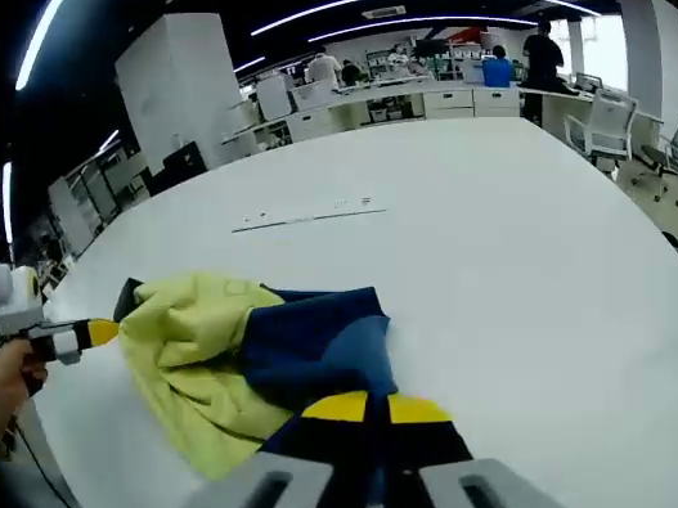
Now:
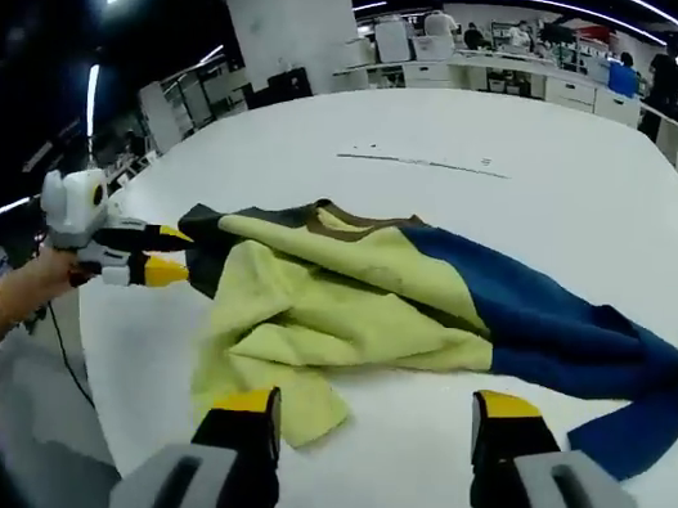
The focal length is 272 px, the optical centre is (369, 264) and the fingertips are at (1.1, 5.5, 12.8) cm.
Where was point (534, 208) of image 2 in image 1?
[419, 231]
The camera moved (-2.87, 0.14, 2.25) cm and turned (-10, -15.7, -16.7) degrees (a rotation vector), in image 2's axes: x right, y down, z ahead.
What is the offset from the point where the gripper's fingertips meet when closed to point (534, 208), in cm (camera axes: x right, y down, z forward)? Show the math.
Match in image 1: (419, 231)
Lens distortion: too large to triangulate
Depth ≈ 27.4 cm
Right of the camera ≈ 19.5 cm
Down from the camera ≈ -6.6 cm
Offset = (right, down, depth) − fingertips = (19.5, -6.6, 27.4) − (1.1, 5.5, 12.8) = (18.4, -12.1, 14.6) cm
Would closing now pinch that exact spot? no
